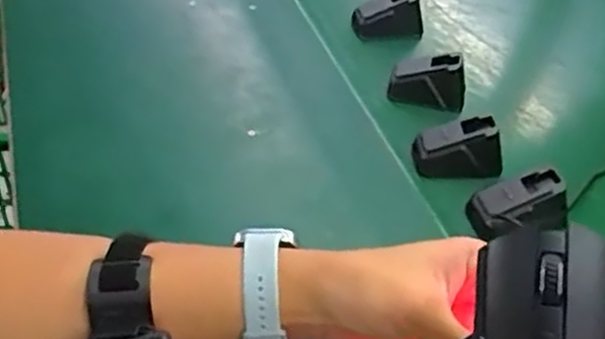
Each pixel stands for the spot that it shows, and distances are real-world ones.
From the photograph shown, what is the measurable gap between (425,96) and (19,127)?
361mm

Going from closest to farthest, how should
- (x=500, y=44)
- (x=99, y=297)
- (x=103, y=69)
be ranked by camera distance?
1. (x=99, y=297)
2. (x=103, y=69)
3. (x=500, y=44)

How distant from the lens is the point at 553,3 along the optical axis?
0.95 meters

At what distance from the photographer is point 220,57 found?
698 mm

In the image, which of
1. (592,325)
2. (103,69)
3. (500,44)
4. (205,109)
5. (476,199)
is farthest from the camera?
(500,44)

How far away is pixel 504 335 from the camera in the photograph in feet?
0.98

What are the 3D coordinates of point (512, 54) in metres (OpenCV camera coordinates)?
(0.296, -0.162, 1.023)

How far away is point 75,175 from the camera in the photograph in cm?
57.9

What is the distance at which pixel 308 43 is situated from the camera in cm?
71.2

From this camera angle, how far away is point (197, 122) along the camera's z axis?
612mm

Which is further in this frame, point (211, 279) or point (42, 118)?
point (42, 118)

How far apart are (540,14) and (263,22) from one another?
43.8 cm

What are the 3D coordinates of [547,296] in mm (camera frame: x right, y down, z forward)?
(101, 53, 299)

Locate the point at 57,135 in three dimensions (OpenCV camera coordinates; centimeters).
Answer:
(-21.1, -2.9, 61.2)

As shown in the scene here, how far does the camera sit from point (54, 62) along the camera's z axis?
69.7 cm

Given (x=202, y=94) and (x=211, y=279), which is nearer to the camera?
(x=211, y=279)

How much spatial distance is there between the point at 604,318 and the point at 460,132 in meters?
0.29

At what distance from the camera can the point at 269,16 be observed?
2.419ft

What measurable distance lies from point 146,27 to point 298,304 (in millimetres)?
432

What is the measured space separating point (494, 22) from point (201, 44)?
0.53 m

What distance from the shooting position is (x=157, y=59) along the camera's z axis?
697 mm

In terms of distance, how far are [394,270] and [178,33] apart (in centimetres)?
43.1

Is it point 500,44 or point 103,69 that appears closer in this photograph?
point 103,69
